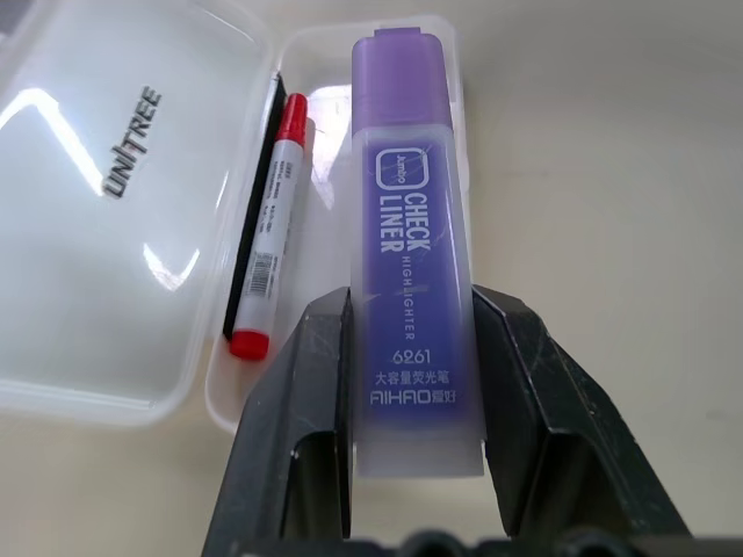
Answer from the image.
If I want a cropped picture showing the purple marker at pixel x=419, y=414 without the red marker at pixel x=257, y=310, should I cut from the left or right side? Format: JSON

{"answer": "left"}

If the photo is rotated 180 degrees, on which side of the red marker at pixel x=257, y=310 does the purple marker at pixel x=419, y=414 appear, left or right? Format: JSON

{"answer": "left"}

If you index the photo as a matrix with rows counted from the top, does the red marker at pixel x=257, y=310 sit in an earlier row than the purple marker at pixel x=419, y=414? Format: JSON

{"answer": "yes"}

